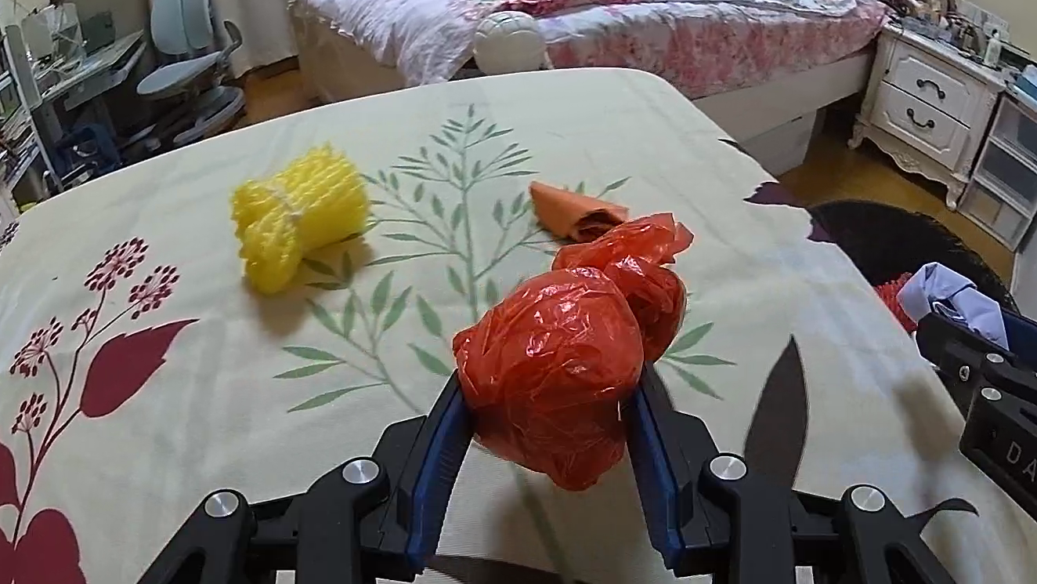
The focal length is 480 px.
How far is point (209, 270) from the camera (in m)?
0.22
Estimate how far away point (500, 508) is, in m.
0.14
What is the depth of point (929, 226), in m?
0.36
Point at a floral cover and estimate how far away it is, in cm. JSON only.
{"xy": [703, 11], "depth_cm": 80.9}
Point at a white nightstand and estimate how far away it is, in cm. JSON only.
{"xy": [930, 103], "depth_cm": 127.1}
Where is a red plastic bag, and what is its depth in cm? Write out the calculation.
Position in the image: (547, 364)
Endpoints: (473, 410), (642, 356)
Size in the image = sqrt((642 - 473)**2 + (410 - 356)**2) = 177 px
Actual size ~ 3.8 cm
Depth = focal length * actual size / size in the image = 480 * 3.8 / 177 = 10.3 cm
